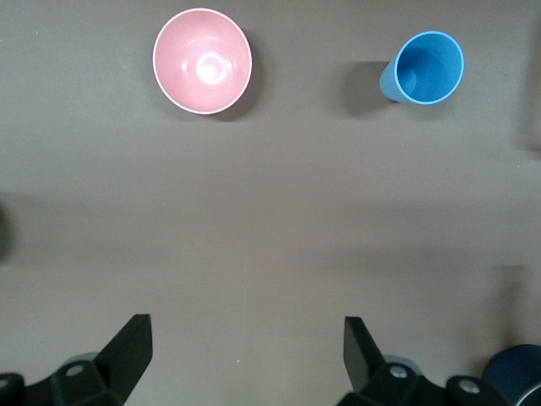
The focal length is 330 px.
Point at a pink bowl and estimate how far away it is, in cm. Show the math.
Pixel: (201, 58)
Edges: (153, 61), (251, 61)
Apparent span = 251 - 153 = 98 px
True span: about 13.7 cm
Depth = focal length * true span / apparent span = 330 * 13.7 / 98 = 46.1 cm
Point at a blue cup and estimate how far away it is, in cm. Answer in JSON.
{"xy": [425, 71], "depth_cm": 46.3}
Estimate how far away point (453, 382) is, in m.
0.098
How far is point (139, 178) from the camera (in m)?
0.535
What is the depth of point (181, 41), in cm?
46.6
